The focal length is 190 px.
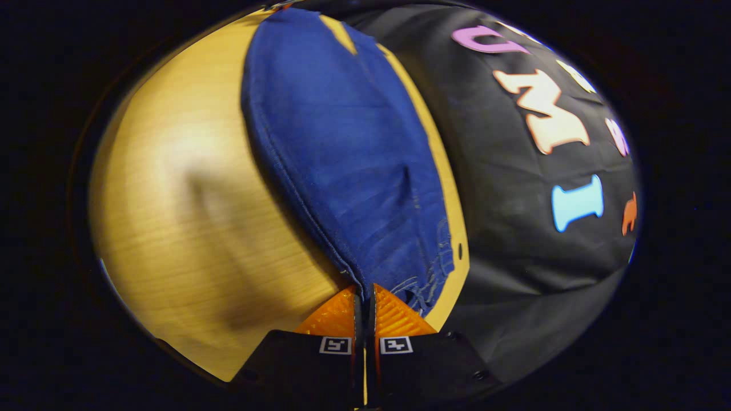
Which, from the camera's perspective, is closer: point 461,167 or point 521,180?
point 521,180

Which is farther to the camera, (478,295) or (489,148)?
(478,295)

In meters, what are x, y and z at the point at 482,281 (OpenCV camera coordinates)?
(0.518, 0.361, 0.640)

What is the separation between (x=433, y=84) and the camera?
19.87 inches

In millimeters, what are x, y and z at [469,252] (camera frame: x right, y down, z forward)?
(436, 204, 664)

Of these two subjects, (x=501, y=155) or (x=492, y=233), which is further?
(x=492, y=233)

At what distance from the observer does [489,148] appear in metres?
0.475

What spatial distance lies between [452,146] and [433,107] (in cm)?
19.4

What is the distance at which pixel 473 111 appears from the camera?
1.504ft

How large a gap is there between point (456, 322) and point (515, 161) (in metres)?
0.750

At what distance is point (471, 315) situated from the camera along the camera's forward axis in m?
0.567

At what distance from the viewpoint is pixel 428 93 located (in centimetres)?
53.8

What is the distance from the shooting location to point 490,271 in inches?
24.32

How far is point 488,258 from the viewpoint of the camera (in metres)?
0.613

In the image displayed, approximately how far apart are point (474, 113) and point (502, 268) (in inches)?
27.43

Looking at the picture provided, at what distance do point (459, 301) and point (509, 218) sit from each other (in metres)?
0.481

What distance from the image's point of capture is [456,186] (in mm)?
610

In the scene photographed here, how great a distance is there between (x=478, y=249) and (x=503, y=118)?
57.2 centimetres

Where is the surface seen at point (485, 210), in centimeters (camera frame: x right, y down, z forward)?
(43.3, 0.1, 56.2)

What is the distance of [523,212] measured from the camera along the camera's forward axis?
459 mm

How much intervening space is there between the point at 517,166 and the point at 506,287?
1.947 feet
